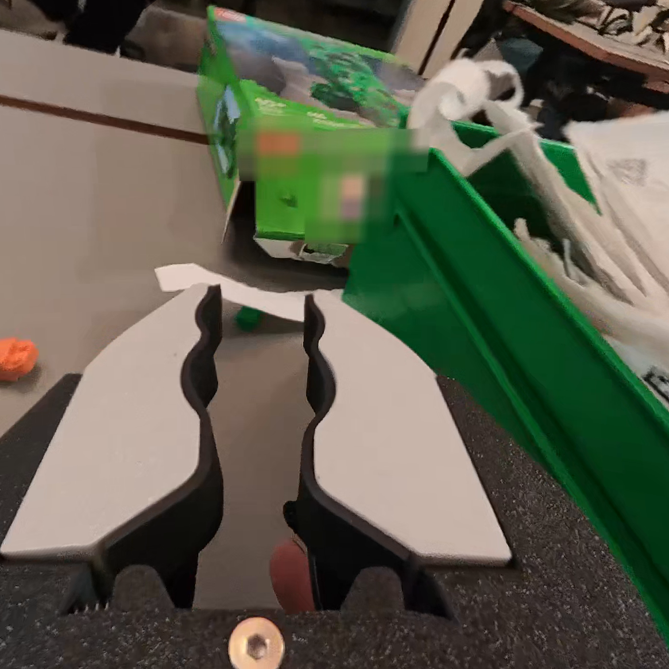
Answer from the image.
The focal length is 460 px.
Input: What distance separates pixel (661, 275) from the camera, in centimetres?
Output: 14.2
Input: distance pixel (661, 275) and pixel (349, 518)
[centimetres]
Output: 12.0
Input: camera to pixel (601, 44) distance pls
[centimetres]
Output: 193.5
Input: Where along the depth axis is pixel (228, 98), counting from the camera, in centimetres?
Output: 33.8
